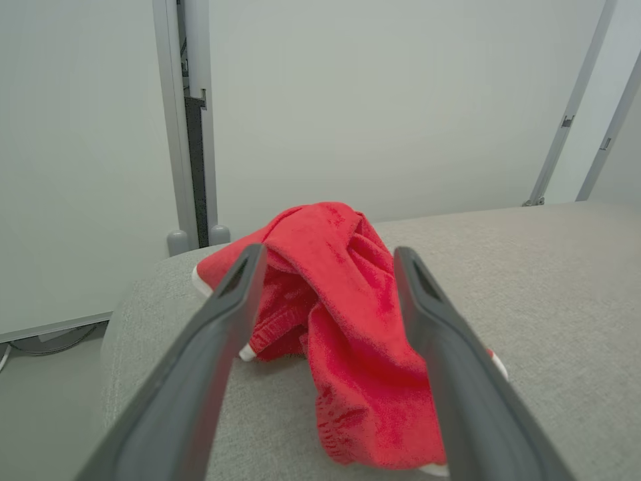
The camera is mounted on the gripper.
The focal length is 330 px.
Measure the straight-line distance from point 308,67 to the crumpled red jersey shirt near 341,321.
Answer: Approx. 57.0 cm
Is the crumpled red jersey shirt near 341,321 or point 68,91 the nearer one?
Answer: The crumpled red jersey shirt near 341,321
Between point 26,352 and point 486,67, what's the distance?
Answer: Approx. 118.4 cm
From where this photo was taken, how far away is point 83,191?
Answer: Approx. 54.1 cm
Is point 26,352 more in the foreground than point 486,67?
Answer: Yes
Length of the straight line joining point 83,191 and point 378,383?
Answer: Approx. 59.0 cm
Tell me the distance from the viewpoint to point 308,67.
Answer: Approx. 59.6 cm
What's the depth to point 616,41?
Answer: Approx. 70.1 cm
